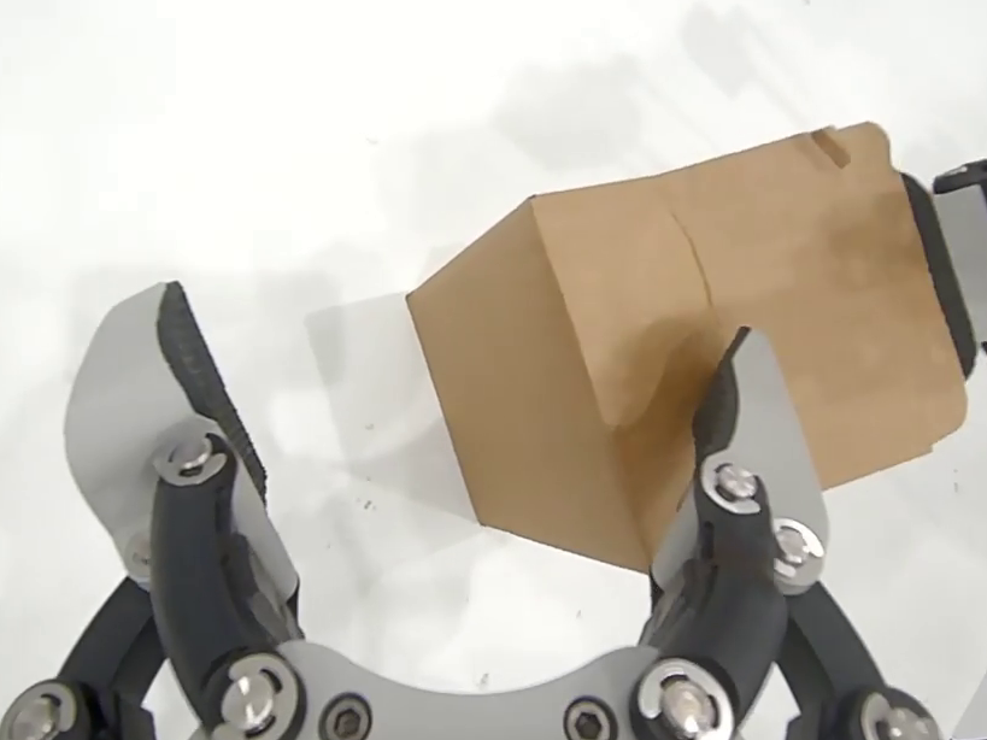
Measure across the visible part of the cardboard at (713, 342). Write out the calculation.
Real size ≈ 13.4 cm
Opposite edges: (449, 428), (928, 273)
Apparent size = √((928 - 449)² + (428 - 273)²) = 503 px
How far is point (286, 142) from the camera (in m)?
0.179
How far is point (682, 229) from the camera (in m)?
0.123
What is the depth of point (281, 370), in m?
0.167
